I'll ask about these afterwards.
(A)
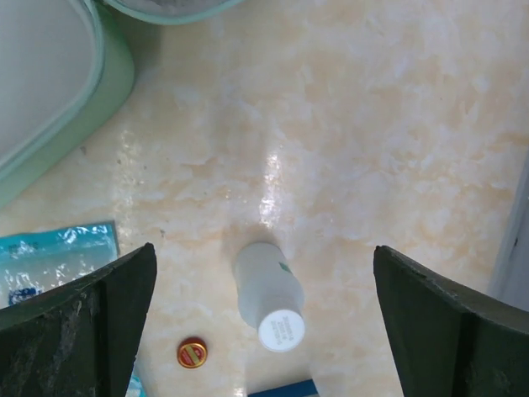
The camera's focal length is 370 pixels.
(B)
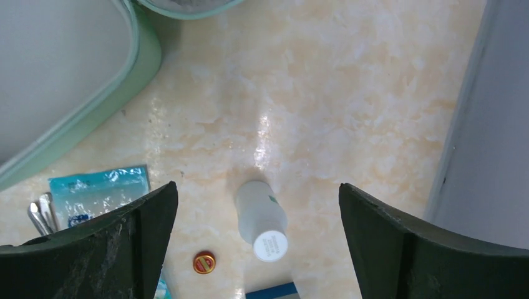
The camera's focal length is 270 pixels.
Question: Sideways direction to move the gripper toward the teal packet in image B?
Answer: left

